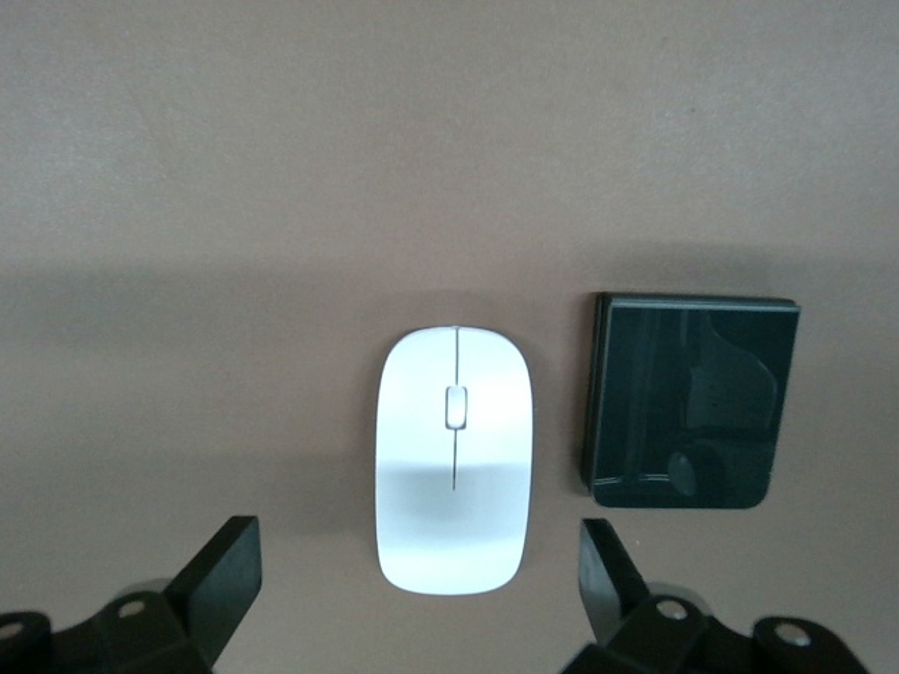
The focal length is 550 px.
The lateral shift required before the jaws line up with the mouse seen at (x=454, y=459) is 10 mm right.
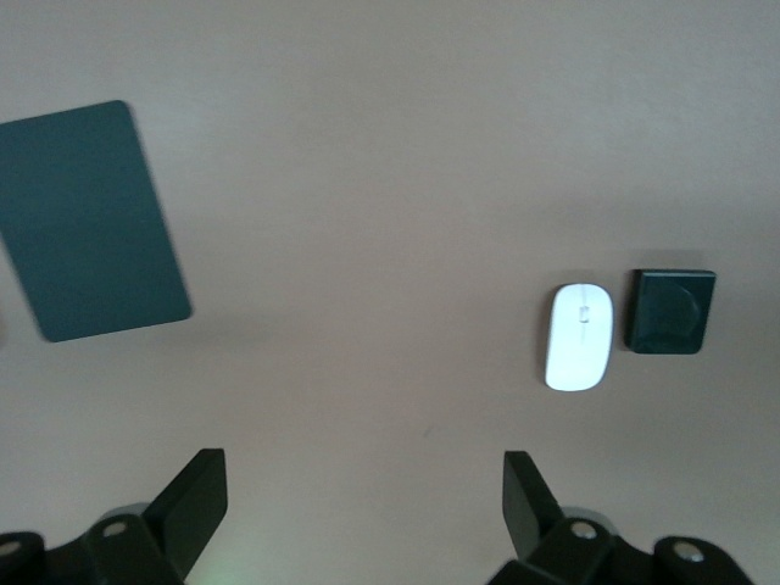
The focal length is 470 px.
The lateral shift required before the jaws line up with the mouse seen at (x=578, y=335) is 186 mm right.
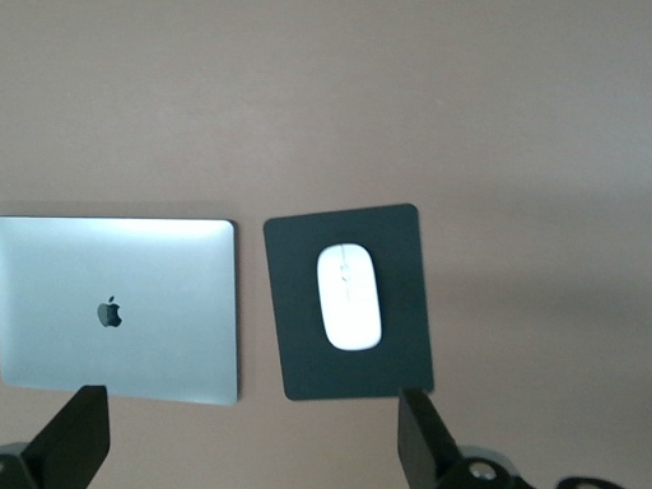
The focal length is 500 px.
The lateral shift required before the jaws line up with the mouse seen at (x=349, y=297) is 77 mm right.
